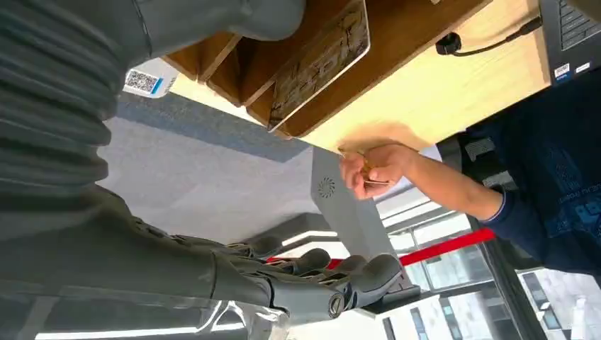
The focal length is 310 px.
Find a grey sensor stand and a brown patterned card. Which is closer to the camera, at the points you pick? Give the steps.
Grey sensor stand: at (341, 202), depth ~ 129.1 cm
Brown patterned card: at (323, 60), depth ~ 12.0 cm
Depths: 12.0 < 129.1
Answer: brown patterned card
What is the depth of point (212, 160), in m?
1.992
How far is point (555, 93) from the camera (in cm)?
65.8
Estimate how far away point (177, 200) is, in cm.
242.4
